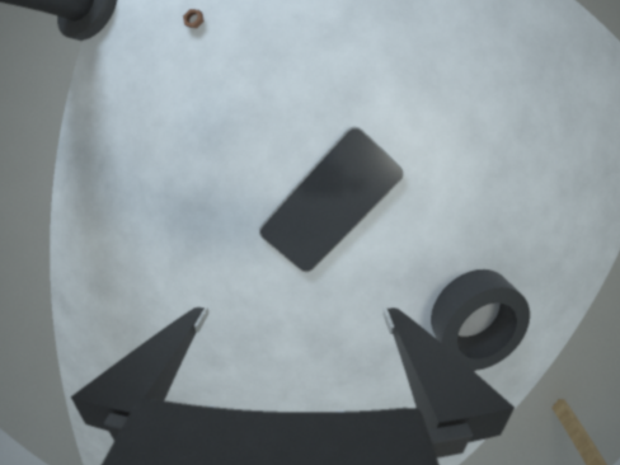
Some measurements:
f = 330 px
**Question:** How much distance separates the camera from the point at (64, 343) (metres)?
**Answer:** Approximately 0.429 metres.

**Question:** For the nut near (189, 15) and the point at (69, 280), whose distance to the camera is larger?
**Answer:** That's the point at (69, 280).

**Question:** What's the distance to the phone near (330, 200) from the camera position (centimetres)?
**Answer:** The depth is 32.2 centimetres.

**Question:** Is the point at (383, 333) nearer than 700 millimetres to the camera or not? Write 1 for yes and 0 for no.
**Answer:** 1

